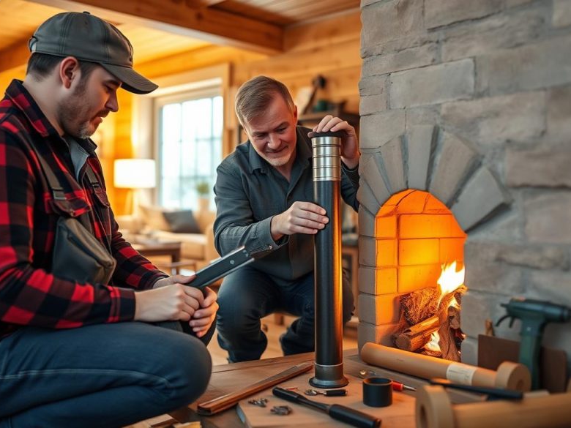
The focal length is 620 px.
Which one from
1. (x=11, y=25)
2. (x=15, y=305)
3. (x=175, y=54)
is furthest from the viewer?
(x=175, y=54)

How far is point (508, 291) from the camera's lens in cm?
162

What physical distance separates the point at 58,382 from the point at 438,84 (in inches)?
50.4

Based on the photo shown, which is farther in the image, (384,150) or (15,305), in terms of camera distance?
(384,150)

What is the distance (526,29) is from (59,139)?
1220mm

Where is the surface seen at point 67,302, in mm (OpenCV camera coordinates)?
(-504, 205, 1451)

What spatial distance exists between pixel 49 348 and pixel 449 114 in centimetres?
122

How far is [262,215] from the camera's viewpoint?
2331 millimetres

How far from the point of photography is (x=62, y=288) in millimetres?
1447

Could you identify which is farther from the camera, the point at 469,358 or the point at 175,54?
the point at 175,54

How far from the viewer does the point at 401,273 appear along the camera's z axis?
214 cm

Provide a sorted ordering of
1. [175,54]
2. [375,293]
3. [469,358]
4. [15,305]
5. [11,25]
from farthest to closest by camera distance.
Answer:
[175,54] → [11,25] → [375,293] → [469,358] → [15,305]

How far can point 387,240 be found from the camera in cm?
209

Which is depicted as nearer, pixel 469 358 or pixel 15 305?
pixel 15 305

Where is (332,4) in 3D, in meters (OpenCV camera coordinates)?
(0.36, -1.62, 4.80)

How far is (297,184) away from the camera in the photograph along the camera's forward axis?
233 centimetres

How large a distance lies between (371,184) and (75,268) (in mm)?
970

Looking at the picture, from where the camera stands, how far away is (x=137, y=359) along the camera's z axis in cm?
148

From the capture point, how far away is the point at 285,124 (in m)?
2.19

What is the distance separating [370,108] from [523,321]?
853mm

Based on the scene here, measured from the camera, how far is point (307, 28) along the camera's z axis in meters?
5.32

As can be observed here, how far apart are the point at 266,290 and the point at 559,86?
1263mm

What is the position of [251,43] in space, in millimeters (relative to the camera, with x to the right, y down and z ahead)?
(-284, -1427, 5223)
